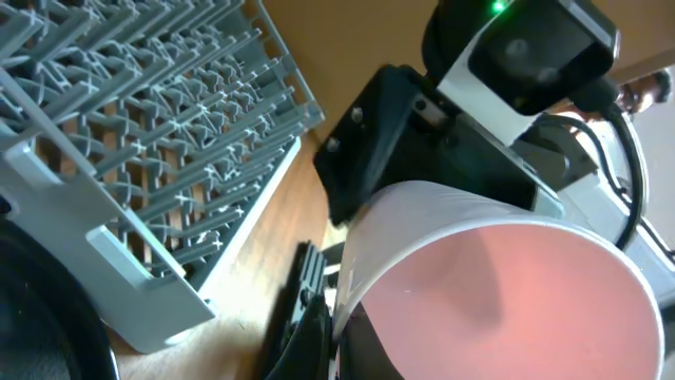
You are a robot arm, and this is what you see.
How far is it from the surface at (x=18, y=212) over to the surface at (x=299, y=146) in centimeters? Just the number.
47.5
the depth at the surface at (x=175, y=146) in centimeters? Just the number.
42.6
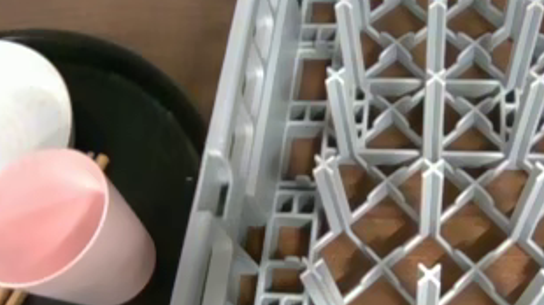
How far is it from the surface at (x=264, y=276) over to the surface at (x=293, y=211) in centimeters? Just the number.
4.5
the depth at the surface at (x=293, y=211) in centimeters? Just the number.
35.5
